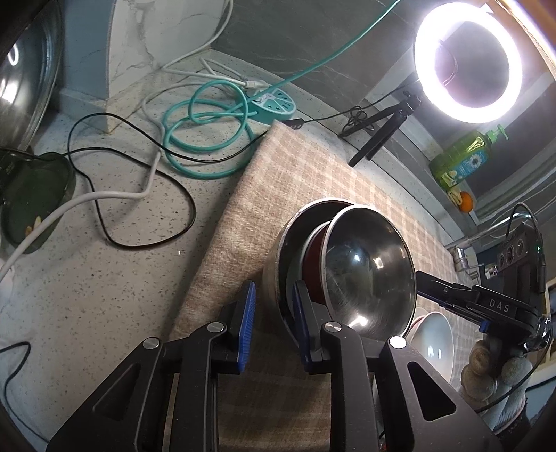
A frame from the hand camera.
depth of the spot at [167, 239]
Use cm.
Roughly 19.7 cm.
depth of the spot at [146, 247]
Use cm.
Roughly 18.7 cm.
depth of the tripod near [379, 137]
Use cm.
Roughly 35.4 cm.
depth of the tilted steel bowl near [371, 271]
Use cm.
Roughly 17.4 cm.
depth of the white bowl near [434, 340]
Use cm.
Roughly 23.2 cm.
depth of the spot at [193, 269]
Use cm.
Roughly 20.2 cm.
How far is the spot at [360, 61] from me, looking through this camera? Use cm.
Roughly 29.9 cm.
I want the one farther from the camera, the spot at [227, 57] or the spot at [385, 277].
The spot at [227, 57].
